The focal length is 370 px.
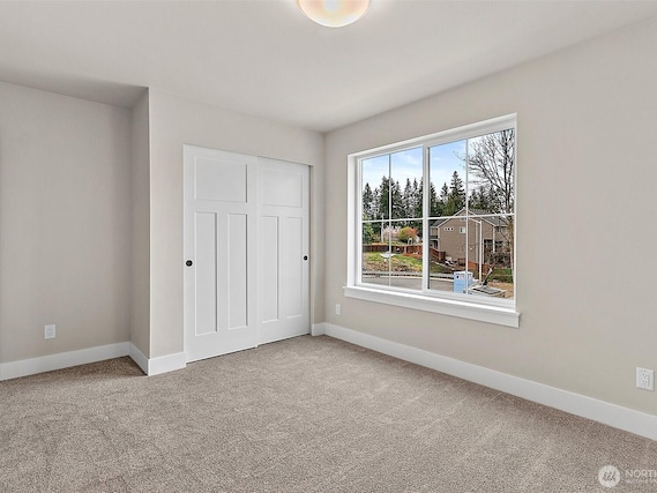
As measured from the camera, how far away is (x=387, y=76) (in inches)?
116

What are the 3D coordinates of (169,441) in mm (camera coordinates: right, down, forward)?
(-930, 1140, 2198)

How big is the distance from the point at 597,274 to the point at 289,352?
277 cm

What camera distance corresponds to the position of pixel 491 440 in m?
2.18

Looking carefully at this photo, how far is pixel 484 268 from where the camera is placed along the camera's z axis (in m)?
3.14

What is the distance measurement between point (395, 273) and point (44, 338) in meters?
3.34

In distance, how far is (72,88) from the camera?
3.28 meters

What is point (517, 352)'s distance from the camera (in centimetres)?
278

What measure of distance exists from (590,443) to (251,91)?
3.52 meters

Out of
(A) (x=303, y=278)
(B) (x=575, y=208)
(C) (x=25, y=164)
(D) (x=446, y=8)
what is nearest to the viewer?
(D) (x=446, y=8)

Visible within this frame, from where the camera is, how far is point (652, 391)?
2176mm

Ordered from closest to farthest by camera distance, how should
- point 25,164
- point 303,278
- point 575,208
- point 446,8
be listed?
point 446,8
point 575,208
point 25,164
point 303,278

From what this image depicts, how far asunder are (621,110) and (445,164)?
54.4 inches

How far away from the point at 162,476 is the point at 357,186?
330 centimetres

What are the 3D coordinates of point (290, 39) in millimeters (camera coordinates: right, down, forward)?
(-246, -1342, 2430)

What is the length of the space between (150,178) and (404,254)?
8.21 feet

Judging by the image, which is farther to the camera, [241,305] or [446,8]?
[241,305]

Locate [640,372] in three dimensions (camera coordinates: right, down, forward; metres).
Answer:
(1.88, 0.76, 2.22)

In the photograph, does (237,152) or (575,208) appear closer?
(575,208)

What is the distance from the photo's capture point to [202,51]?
2.59 meters

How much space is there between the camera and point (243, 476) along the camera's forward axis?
1881 millimetres

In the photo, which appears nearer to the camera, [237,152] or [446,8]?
[446,8]

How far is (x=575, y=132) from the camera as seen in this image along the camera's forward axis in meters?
2.47
